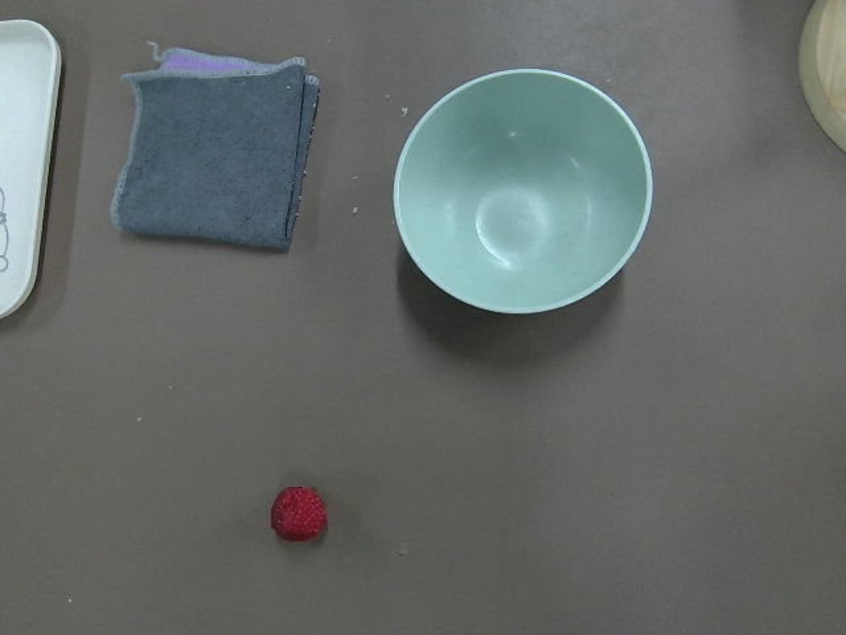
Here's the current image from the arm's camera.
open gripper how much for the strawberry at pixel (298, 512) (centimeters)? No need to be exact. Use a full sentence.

For the strawberry at pixel (298, 512), the width is 3 centimeters.

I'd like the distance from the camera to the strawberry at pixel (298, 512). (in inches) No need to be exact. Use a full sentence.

The strawberry at pixel (298, 512) appears at a camera distance of 13 inches.

